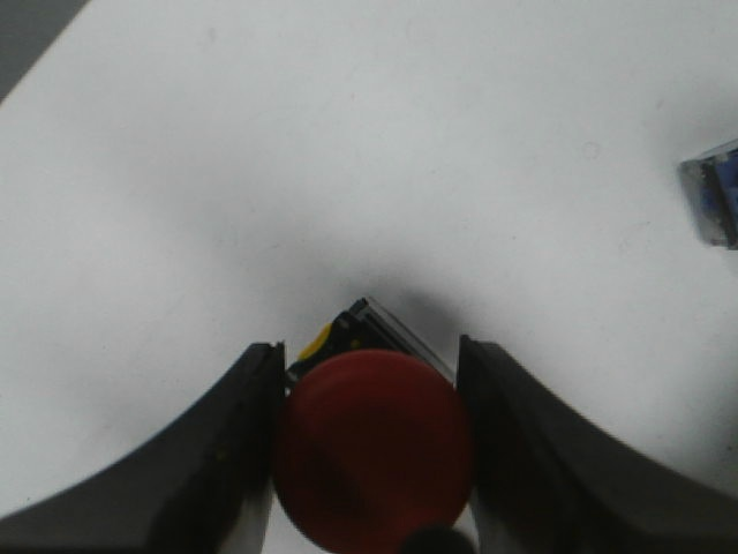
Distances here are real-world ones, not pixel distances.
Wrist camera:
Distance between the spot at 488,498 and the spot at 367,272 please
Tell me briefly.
That's roughly 9.4 cm.
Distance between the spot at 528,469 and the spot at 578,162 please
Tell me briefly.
That's roughly 12.7 cm.
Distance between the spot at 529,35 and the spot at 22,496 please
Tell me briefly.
That's roughly 22.5 cm.
